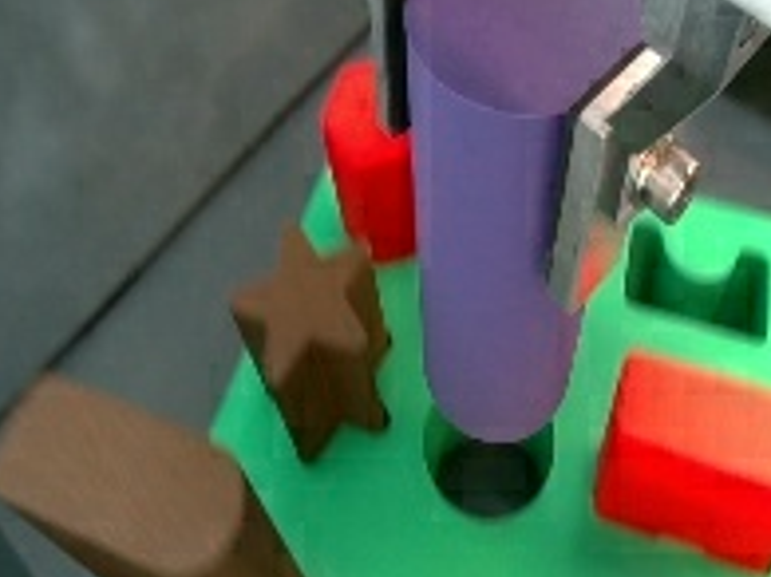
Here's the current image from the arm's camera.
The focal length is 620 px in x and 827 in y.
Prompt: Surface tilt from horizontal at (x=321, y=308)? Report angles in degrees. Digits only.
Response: 0

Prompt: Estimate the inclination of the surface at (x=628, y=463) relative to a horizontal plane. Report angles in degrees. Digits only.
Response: 90

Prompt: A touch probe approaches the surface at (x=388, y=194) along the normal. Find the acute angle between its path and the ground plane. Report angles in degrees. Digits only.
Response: 1

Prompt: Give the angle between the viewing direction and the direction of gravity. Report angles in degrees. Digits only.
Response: 38

